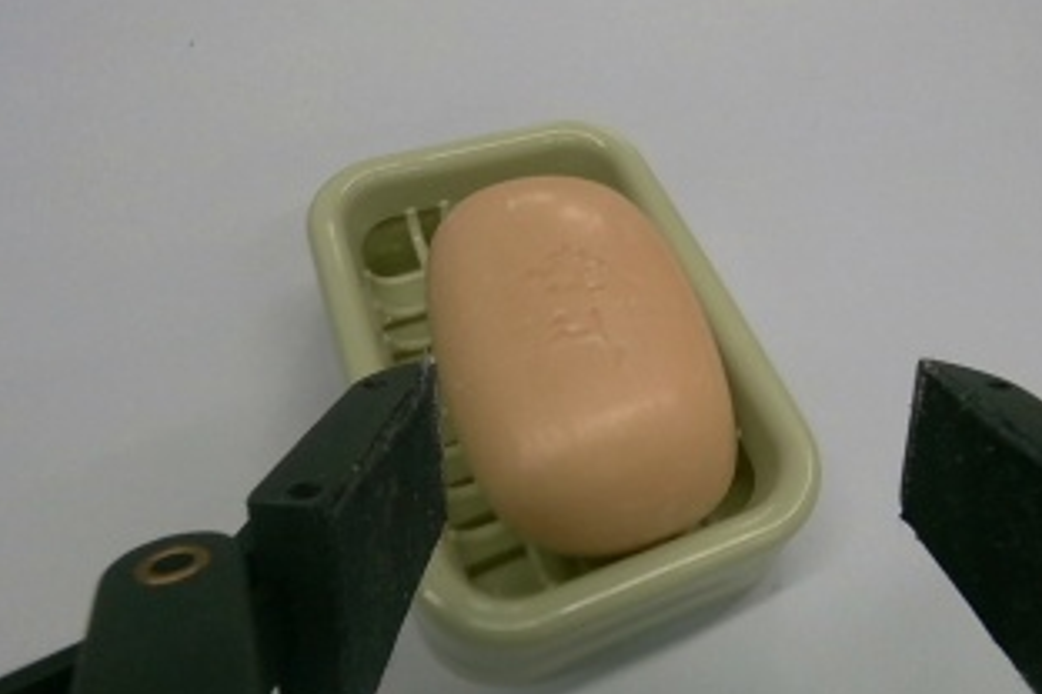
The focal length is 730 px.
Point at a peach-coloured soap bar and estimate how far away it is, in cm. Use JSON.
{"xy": [586, 392], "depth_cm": 13.4}
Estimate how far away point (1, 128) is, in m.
0.22
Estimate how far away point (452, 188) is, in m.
0.19
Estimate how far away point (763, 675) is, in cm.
15.4
